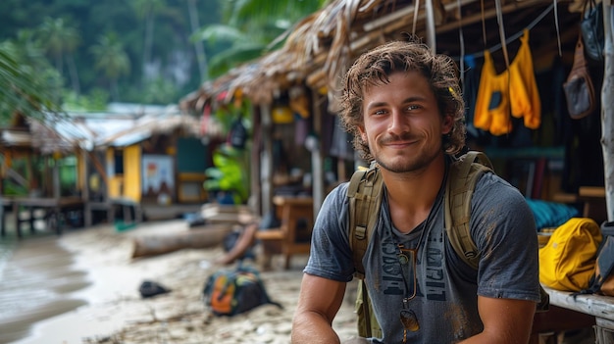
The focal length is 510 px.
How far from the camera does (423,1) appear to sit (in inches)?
137

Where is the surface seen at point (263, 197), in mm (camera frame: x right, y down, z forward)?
(-797, 466, 9234)

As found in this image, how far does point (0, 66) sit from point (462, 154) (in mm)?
2395

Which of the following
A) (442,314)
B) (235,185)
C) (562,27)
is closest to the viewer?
(442,314)

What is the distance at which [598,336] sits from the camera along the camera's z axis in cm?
244

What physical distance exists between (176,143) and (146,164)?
1.19m

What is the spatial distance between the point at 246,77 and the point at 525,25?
3772mm

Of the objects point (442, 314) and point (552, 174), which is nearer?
point (442, 314)

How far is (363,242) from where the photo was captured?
205 cm

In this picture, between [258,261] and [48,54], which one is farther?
[48,54]

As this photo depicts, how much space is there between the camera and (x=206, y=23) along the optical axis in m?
45.5

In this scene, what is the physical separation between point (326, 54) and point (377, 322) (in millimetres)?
3266

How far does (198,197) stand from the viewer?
16719mm

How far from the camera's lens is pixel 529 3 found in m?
3.32

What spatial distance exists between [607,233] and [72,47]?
45.3 metres

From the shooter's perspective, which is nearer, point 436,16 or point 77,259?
point 436,16

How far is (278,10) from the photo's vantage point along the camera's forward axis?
1073cm

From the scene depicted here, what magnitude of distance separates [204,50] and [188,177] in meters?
30.1

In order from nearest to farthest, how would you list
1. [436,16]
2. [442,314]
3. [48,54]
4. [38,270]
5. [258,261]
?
[442,314], [436,16], [258,261], [38,270], [48,54]

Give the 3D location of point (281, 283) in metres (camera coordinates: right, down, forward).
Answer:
(-0.34, 1.48, 6.68)

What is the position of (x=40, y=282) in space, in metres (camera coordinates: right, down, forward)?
(-4.48, 1.87, 8.52)

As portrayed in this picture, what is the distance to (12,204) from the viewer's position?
60.2 ft

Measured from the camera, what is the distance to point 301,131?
7844 millimetres
